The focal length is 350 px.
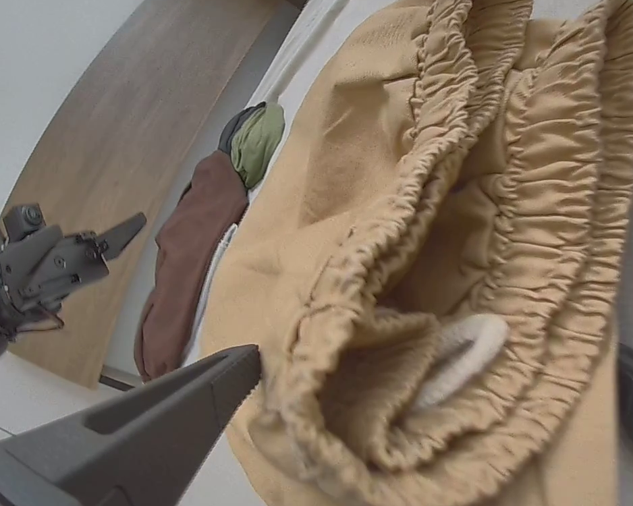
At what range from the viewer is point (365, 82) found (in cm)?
12.0

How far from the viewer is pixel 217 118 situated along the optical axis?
1032 mm

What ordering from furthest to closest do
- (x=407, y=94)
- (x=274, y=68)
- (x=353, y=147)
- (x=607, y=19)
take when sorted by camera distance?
1. (x=274, y=68)
2. (x=353, y=147)
3. (x=407, y=94)
4. (x=607, y=19)

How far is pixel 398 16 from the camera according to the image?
0.116 metres

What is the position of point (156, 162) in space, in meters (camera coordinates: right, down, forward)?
(-0.456, -0.230, 0.959)

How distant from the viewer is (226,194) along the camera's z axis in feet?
1.652

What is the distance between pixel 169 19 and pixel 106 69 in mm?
256

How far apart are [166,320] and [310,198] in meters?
0.415

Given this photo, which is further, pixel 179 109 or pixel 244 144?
pixel 179 109

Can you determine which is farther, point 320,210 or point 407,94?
point 320,210

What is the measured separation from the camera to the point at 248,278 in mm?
179

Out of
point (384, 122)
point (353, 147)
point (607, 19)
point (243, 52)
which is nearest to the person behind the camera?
point (607, 19)

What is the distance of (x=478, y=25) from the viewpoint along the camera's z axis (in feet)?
0.262

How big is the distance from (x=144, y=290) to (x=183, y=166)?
0.351 m

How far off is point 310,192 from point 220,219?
0.343 m

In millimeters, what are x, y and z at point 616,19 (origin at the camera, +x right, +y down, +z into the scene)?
(67, -52, 48)

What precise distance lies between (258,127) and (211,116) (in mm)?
652

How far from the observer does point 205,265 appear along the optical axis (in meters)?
0.464

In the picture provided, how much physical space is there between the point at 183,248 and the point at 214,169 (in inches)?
5.51

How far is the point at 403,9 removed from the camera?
0.115m

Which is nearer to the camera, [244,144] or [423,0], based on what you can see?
[423,0]

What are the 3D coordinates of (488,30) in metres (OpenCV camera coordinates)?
(0.048, -0.064, 0.079)

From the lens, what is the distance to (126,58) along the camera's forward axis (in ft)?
3.021
